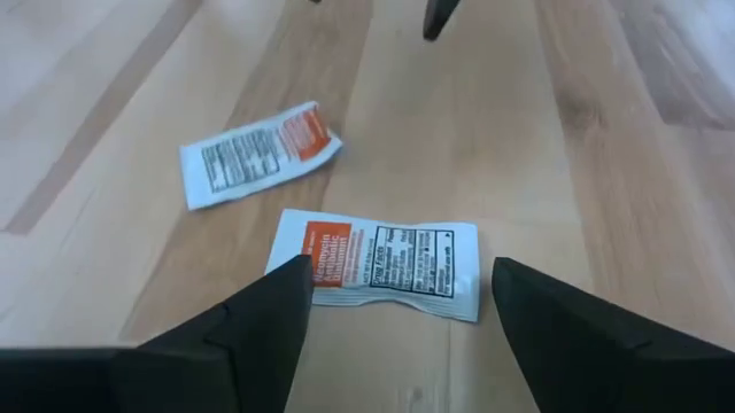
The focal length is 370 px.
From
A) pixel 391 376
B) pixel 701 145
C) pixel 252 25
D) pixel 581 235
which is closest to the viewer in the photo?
pixel 391 376

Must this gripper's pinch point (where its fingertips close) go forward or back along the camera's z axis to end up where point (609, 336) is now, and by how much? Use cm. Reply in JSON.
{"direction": "back", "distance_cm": 4.6}

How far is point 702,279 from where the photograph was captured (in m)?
0.12

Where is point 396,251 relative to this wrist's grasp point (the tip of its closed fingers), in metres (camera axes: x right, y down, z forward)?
(-0.002, -0.005, 0.003)

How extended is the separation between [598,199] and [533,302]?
0.07 meters

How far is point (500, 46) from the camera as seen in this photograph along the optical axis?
17.2 centimetres

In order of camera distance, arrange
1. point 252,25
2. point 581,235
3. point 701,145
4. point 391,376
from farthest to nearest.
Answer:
point 252,25
point 701,145
point 581,235
point 391,376

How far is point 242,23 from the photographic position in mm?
171

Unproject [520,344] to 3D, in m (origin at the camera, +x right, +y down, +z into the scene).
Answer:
(0.037, 0.034, 0.091)

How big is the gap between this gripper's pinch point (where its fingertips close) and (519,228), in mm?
42

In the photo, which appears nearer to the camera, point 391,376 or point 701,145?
point 391,376

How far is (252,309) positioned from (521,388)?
0.235 feet

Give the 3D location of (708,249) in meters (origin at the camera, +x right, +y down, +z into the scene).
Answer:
(0.110, 0.014, 0.120)

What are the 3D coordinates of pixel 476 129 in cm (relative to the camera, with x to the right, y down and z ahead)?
(4.1, -3.0, 14.3)

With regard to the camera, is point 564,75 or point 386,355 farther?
point 564,75

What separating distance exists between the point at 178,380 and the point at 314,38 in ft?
0.51

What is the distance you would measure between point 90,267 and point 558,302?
12.3cm

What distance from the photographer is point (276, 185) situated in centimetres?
12.5

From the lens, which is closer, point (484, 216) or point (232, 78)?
point (484, 216)

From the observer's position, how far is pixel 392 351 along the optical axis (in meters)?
0.10

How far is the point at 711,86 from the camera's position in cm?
16.4

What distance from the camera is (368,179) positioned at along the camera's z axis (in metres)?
0.13

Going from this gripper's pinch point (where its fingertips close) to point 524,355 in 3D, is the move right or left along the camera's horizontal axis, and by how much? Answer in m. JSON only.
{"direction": "right", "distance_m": 0.027}

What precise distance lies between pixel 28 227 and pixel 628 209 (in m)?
0.19

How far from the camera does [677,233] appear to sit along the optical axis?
4.84 inches

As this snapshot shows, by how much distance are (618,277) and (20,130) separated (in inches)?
8.14

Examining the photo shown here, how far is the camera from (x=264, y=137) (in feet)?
0.44
